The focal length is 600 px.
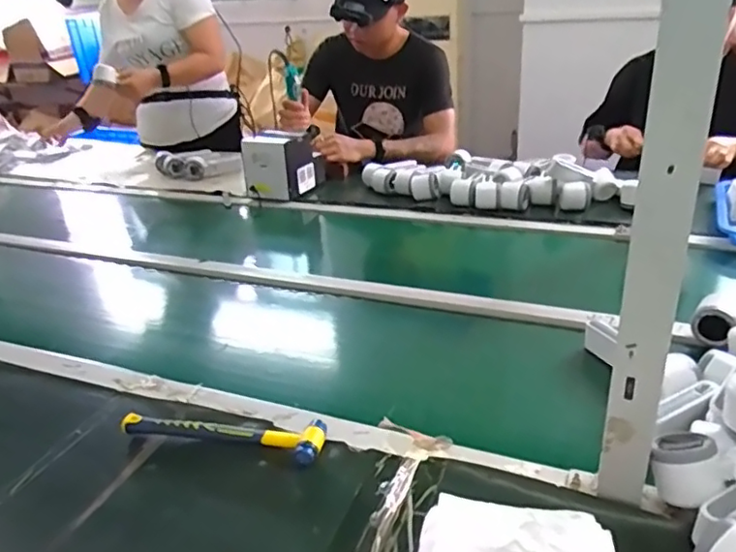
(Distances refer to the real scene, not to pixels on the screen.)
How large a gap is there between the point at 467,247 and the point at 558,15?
953mm

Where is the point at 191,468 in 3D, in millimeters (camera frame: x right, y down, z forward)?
(-196, 213, 662)

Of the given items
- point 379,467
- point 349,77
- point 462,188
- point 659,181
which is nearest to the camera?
point 659,181

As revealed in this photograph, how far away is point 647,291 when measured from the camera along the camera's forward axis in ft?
1.555

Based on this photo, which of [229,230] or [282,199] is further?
[229,230]

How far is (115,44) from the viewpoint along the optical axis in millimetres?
1827

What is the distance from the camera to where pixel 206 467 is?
2.167ft

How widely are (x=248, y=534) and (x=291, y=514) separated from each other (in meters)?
0.045

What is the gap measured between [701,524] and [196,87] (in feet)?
5.560

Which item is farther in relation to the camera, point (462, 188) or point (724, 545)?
point (462, 188)

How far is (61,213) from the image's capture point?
1959 mm

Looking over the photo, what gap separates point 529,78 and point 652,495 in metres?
2.187

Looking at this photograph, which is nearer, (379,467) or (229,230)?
(379,467)

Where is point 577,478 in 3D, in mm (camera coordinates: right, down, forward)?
(214, 207, 609)

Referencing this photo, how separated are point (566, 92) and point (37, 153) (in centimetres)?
200.5

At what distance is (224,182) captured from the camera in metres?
1.765

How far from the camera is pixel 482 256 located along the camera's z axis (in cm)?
230.5

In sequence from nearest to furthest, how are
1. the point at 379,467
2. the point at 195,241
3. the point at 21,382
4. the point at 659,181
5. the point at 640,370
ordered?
1. the point at 659,181
2. the point at 640,370
3. the point at 379,467
4. the point at 21,382
5. the point at 195,241

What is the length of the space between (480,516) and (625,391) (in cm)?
16.4

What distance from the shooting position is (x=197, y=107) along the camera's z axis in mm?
1862

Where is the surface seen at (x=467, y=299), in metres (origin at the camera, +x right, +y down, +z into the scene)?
(0.162, 0.039, 0.977)

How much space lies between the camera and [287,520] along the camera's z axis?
593mm

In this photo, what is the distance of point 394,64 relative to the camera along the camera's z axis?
70.91 inches
